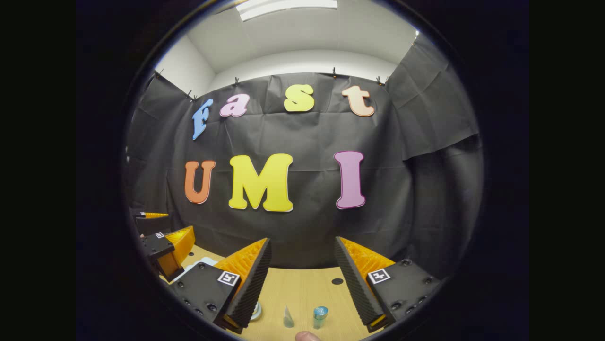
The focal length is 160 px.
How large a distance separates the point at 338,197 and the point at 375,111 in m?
0.650

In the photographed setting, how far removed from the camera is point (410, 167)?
775 millimetres

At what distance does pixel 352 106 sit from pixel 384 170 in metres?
0.469

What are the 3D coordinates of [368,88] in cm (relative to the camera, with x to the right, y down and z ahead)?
(47.3, -75.2, 80.7)

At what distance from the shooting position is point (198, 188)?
2.611 feet

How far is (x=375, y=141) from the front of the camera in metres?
0.757

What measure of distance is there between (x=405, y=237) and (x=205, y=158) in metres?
1.354

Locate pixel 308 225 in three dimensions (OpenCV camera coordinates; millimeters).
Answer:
(41, 228, 751)

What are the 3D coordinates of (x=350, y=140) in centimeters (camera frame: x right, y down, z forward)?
(26.6, -26.3, 76.5)

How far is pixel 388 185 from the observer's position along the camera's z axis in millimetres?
757

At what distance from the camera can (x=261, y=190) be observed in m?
0.765

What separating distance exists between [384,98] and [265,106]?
0.795 metres

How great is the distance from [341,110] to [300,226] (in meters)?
0.764

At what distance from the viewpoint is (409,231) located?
0.757m

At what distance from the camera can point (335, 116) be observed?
78.2 centimetres

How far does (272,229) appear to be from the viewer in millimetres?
760

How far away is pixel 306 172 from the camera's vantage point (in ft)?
2.514

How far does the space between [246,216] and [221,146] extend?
466mm
